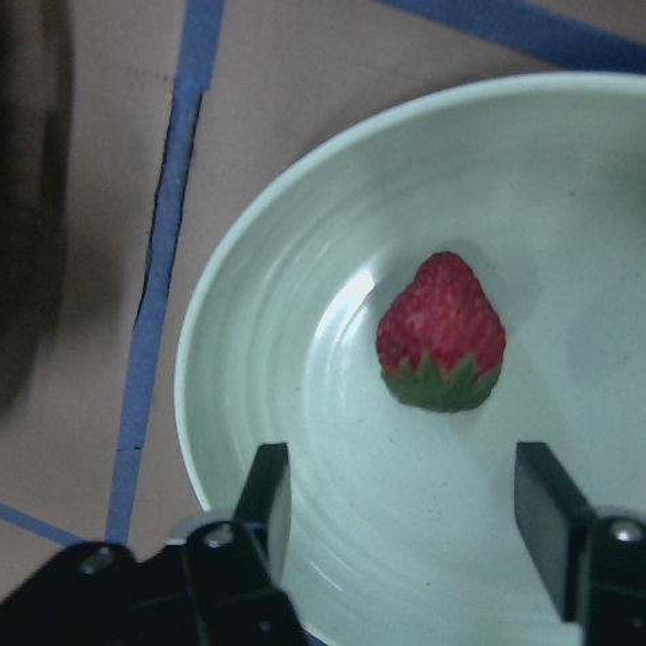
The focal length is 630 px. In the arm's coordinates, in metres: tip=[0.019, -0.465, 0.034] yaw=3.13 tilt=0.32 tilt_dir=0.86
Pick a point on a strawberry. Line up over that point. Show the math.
Strawberry: pixel (442, 335)
Where the gripper would land: (419, 410)
Error right in the picture ≈ 0.007 m
Error up in the picture ≈ 0.030 m
Picture right, in the arm's axes = (cos(yaw), sin(yaw)) = (cos(3.13), sin(3.13)) = (-1.000, 0.012)
Picture up, in the arm's axes = (-sin(yaw), cos(yaw)) = (-0.012, -1.000)
Move = error right · picture right + error up · picture up = 0.007 · (-1.000, 0.012) + 0.030 · (-0.012, -1.000) = (-0.007, -0.030) m
Target = tip + move = (0.019, -0.465) + (-0.007, -0.030) = (0.012, -0.495) m
Distance to move = √((-0.007)² + (-0.030)²) = 0.031 m
Lined up before the move (within 0.02 m)? 0.031 ≥ 0.02, so no
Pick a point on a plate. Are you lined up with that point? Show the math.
Plate: pixel (606, 202)
Where the gripper would land: (419, 410)
Error right in the picture ≈ 0.042 m
Error up in the picture ≈ 0.064 m
Picture right, in the arm's axes = (cos(yaw), sin(yaw)) = (cos(3.13), sin(3.13)) = (-1.000, 0.012)
Picture up, in the arm's axes = (-sin(yaw), cos(yaw)) = (-0.012, -1.000)
Move = error right · picture right + error up · picture up = 0.042 · (-1.000, 0.012) + 0.064 · (-0.012, -1.000) = (-0.043, -0.063) m
Target = tip + move = (0.019, -0.465) + (-0.043, -0.063) = (-0.024, -0.528) m
Distance to move = √((-0.043)² + (-0.063)²) = 0.076 m
Lined up (within 0.02 m)? 0.076 ≥ 0.02, so no
